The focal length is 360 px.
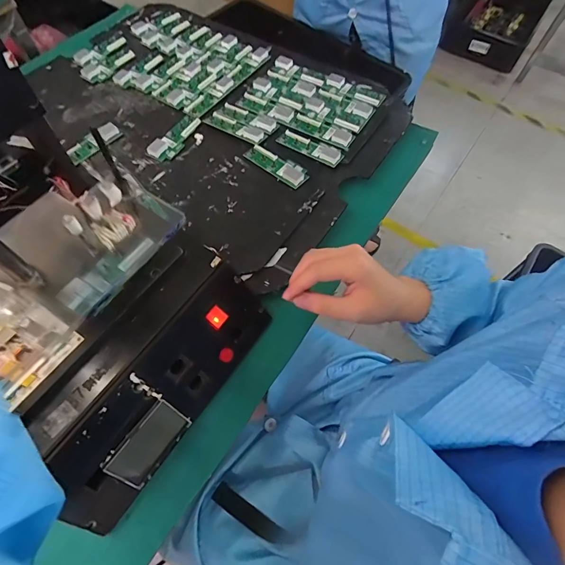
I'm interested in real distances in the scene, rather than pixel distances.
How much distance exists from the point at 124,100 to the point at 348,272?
19.79 inches

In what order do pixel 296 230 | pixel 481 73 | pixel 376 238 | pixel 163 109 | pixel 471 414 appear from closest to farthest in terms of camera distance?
1. pixel 471 414
2. pixel 296 230
3. pixel 163 109
4. pixel 376 238
5. pixel 481 73

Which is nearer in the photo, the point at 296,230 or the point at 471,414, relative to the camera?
the point at 471,414

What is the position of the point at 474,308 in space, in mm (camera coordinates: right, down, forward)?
(184, 25, 349)

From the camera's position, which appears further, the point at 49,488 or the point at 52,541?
the point at 52,541

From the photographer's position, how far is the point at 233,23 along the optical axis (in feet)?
3.596

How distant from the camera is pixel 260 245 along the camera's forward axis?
460 mm

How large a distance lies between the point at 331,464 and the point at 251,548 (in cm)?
18.2

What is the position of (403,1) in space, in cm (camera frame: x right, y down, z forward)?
(28.3, -65.6, 84.8)

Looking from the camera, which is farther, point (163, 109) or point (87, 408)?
point (163, 109)

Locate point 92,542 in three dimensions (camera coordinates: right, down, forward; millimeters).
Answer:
(-166, 227, 317)

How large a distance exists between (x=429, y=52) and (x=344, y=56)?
23.0 cm

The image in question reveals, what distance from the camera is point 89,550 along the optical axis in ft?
1.029

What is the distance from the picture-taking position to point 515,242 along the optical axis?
4.684 ft

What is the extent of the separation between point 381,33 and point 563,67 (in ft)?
5.108

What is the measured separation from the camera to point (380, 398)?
14.22 inches

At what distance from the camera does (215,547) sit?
47.8 centimetres

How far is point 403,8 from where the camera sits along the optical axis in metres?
0.858

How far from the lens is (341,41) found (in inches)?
39.12

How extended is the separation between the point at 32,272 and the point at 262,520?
1.366 feet

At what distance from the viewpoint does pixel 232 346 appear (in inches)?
15.57

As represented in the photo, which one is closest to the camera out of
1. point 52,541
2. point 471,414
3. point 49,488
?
point 49,488

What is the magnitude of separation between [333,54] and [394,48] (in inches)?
7.30
